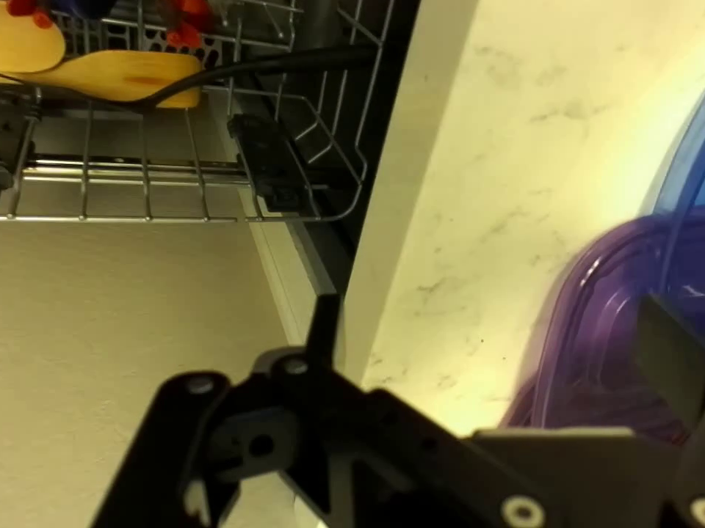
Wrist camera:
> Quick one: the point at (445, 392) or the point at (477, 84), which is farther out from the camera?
point at (445, 392)
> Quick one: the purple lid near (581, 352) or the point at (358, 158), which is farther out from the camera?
point at (358, 158)
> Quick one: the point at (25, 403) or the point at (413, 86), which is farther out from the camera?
point at (25, 403)
